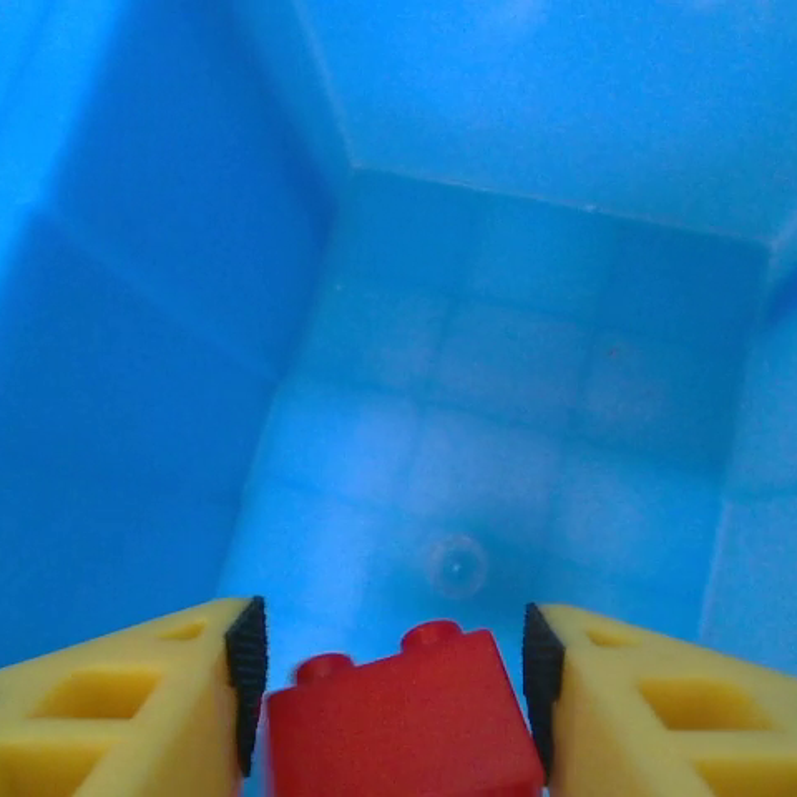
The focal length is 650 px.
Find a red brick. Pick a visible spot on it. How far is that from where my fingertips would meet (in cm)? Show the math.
Where the fingertips would meet: at (396, 631), depth ≈ 9.4 cm
Red brick: at (407, 723), depth ≈ 8.0 cm
Forward = object depth - fingertip depth = 8.0 - 9.4 = -1.4 cm
Right of the fingertips ≈ 0.1 cm
Down from the fingertips ≈ 0.6 cm
Distance = √(forward² + right² + down²) = √((-1.4)² + 0.1² + 0.6²) = 1.5 cm
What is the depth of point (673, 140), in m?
0.16
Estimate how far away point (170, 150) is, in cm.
12.8
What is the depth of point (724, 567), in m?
0.16
